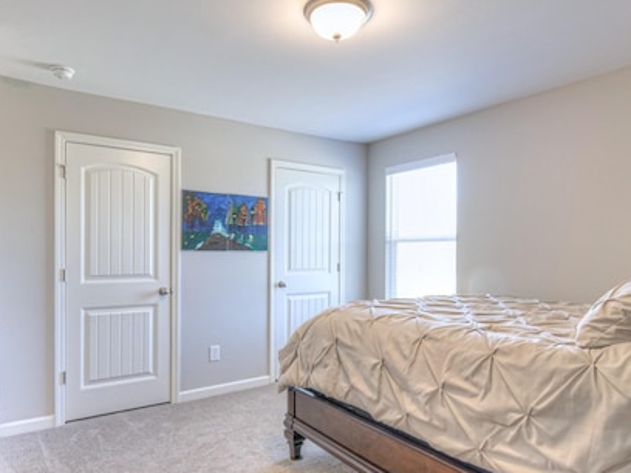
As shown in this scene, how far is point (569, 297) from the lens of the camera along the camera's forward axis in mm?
3111

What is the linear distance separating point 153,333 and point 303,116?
7.20ft

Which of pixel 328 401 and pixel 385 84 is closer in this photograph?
pixel 328 401

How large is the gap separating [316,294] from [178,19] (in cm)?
283

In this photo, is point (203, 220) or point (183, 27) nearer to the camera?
point (183, 27)

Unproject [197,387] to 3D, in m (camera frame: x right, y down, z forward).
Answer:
(-1.00, 1.28, 3.77)

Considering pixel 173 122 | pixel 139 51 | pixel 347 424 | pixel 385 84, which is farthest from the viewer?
pixel 173 122

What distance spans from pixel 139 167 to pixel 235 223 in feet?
2.97

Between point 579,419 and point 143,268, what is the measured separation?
312 cm

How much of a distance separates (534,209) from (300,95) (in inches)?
75.9

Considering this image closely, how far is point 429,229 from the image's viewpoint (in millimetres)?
4263

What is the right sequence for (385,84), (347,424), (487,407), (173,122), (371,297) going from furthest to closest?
(371,297) → (173,122) → (385,84) → (347,424) → (487,407)

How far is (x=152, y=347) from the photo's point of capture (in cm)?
358

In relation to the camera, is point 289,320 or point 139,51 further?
point 289,320

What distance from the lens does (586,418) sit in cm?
130

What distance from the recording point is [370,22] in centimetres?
236

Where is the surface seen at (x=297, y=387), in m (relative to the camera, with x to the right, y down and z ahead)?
(-0.10, 0.87, 2.57)

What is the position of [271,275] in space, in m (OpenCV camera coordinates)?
(-0.41, 0.37, 4.21)

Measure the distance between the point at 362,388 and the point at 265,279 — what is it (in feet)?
7.20

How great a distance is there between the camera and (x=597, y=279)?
2987 millimetres

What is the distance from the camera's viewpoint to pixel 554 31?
2.44 meters

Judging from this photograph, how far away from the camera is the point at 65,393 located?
3212mm

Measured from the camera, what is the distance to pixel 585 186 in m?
3.08
